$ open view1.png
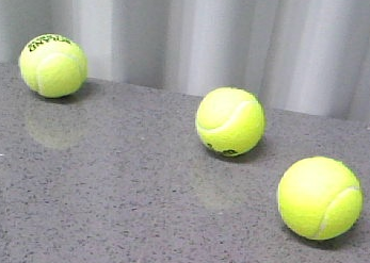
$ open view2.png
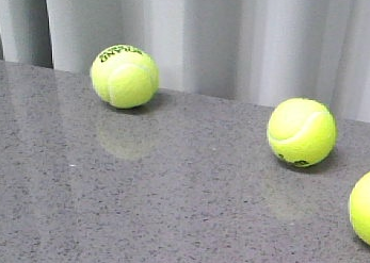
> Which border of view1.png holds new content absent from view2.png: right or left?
right
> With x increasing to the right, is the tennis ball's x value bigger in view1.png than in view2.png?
no
